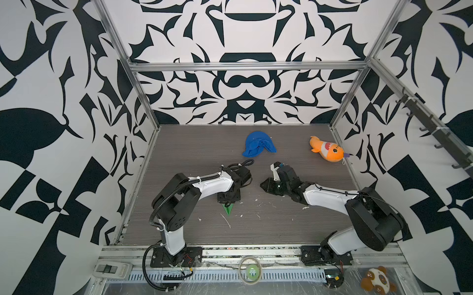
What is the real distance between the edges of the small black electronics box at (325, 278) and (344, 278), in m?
0.069
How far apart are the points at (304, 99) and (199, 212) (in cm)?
89.3
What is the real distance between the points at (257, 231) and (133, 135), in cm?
81.4
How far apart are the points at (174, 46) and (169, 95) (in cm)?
29.4
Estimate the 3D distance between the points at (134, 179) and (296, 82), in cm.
106.3
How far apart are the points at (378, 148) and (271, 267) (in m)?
0.733
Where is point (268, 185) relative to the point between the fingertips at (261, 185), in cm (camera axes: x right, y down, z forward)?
1.7, -2.1, -10.5
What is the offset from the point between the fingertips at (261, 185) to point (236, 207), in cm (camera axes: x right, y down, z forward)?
-12.5, 10.1, -2.6
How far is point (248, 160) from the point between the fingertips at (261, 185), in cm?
17.9
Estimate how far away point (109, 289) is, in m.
0.684
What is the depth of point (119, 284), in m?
0.699
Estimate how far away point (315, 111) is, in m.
1.212
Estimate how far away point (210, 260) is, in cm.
74.9
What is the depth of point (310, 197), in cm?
63.1
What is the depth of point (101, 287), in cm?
69.7
